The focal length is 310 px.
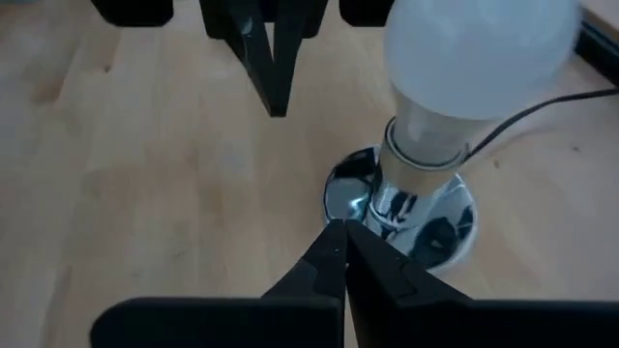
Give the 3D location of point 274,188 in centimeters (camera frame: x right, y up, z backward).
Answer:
(-2.8, -1.0, -22.8)

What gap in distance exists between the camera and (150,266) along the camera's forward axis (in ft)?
0.639

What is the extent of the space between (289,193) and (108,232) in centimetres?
12.4

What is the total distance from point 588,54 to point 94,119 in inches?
18.37

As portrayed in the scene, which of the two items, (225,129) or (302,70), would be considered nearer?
(225,129)

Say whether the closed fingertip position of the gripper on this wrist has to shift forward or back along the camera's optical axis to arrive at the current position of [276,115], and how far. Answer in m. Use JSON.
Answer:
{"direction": "forward", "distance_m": 0.056}

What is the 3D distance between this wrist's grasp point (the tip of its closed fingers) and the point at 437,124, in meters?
0.055

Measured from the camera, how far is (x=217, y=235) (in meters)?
0.207

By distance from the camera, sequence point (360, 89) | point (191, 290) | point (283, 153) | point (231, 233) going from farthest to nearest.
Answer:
point (360, 89), point (283, 153), point (231, 233), point (191, 290)

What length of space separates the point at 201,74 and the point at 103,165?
123 mm

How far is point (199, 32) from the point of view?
0.347 metres

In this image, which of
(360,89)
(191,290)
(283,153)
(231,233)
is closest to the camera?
(191,290)

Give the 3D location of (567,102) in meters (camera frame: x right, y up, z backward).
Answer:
(0.228, 0.065, -0.279)

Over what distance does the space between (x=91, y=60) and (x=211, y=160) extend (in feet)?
0.650

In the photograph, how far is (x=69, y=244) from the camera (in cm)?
20.3

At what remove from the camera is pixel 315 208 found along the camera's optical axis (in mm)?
219

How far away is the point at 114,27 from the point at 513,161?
0.428 m

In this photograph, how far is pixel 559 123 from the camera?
0.265 metres

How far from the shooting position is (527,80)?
10.3 cm

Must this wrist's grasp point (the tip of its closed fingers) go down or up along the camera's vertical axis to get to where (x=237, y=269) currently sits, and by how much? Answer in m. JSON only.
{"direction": "down", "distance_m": 0.040}

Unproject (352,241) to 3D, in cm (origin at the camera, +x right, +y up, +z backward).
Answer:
(1.1, -1.8, -8.7)

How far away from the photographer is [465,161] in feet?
0.794

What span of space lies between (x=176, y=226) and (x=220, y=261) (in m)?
0.041

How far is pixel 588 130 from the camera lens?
260 millimetres

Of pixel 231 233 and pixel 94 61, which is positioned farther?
pixel 94 61

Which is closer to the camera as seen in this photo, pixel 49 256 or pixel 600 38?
pixel 49 256

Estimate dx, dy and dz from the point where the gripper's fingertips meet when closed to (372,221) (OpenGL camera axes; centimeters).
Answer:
(2.7, -1.1, -9.1)
